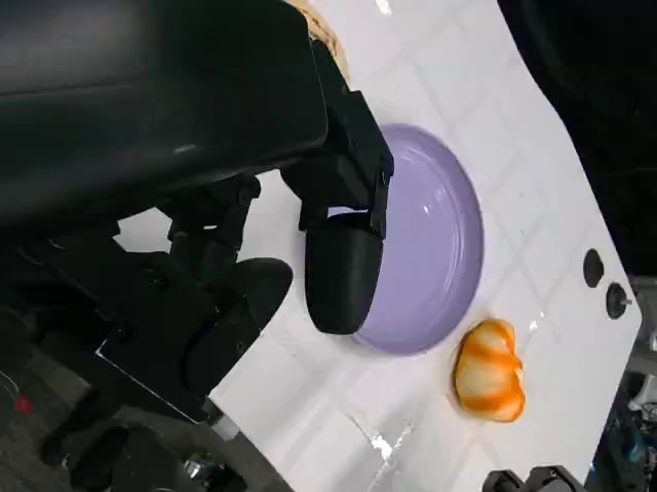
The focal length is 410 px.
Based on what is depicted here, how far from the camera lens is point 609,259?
24.55 inches

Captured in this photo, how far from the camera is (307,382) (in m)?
0.318

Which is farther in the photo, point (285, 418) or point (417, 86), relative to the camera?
point (417, 86)

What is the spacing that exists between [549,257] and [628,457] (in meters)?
1.083

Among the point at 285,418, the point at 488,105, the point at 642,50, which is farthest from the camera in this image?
the point at 642,50

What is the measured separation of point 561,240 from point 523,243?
91 millimetres

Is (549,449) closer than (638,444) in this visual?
Yes

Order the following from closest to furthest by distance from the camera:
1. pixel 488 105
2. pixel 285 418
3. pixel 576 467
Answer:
pixel 285 418 < pixel 488 105 < pixel 576 467

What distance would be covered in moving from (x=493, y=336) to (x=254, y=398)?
0.838 ft

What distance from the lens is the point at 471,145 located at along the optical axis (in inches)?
17.37

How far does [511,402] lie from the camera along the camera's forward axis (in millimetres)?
388

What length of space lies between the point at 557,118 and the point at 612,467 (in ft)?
3.744

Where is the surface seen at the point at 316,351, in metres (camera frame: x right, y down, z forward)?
(-0.014, 0.083, 0.323)

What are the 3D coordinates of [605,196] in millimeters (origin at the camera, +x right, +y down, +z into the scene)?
(570, -109, 842)

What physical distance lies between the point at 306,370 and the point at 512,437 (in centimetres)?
30.5

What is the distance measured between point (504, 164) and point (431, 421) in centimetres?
30.0

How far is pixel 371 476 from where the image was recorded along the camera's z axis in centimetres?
35.1

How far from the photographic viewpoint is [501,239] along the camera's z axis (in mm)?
468

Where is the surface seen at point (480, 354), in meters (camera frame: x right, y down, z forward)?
(0.147, 0.107, 0.404)

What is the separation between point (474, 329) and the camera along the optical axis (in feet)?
1.419

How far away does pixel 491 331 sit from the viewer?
42.1 centimetres

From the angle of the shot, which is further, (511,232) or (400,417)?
(511,232)

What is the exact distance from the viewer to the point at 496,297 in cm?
45.9
